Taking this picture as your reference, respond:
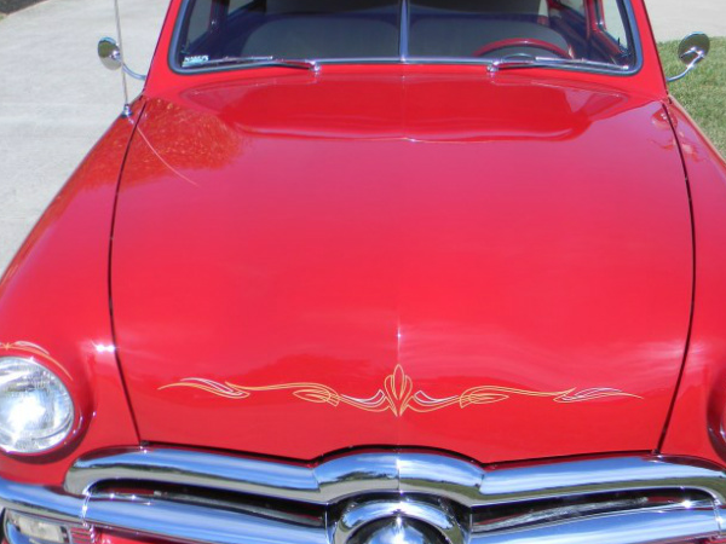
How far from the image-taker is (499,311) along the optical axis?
1939mm

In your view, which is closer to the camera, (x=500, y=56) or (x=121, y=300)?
(x=121, y=300)

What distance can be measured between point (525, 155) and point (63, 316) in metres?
1.19

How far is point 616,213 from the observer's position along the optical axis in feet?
7.33

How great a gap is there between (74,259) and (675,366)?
1.27 meters

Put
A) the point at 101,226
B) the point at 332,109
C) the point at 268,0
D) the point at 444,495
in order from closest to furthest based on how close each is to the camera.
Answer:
the point at 444,495, the point at 101,226, the point at 332,109, the point at 268,0

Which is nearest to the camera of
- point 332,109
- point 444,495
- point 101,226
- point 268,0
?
point 444,495

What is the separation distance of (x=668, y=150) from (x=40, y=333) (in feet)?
5.33

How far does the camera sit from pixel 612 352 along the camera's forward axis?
74.2 inches

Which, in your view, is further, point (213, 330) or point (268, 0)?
point (268, 0)

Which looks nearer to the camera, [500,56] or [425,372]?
[425,372]

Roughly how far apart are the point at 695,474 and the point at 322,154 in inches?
47.0

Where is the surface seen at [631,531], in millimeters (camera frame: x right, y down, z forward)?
(508, 491, 1851)

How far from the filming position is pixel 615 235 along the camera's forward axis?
84.8 inches

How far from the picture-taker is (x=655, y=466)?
6.09ft

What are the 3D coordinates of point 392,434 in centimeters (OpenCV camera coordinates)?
(6, 30, 184)

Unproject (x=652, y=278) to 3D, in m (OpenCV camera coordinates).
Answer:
(0.60, 0.01, 2.03)

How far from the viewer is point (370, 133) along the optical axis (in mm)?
2610

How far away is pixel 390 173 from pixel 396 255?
0.38 meters

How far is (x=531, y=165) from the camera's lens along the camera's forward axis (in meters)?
2.45

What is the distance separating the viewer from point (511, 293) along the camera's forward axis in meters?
1.98

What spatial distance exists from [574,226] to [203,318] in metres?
0.83

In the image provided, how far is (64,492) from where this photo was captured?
198 centimetres
